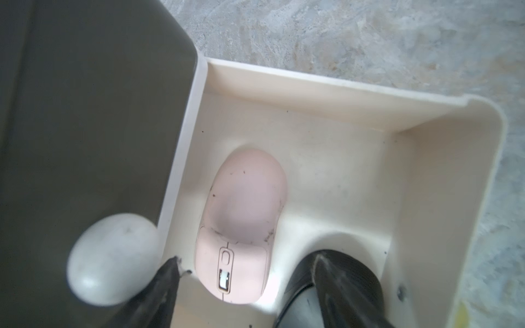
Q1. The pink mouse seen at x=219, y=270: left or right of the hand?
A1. left

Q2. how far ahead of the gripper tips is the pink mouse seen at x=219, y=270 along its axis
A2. 28 mm

